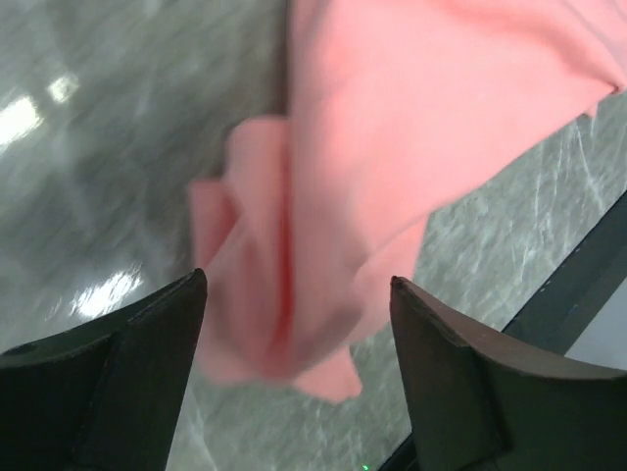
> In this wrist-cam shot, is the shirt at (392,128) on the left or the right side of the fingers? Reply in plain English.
The shirt at (392,128) lies to the gripper's right.
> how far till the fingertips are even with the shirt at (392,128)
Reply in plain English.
The approach-axis offset between the TCP and the shirt at (392,128) is 6.5 cm.
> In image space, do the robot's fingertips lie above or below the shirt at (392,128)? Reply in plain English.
In the photo, the robot's fingertips are below the shirt at (392,128).
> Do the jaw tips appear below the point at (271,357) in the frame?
No.
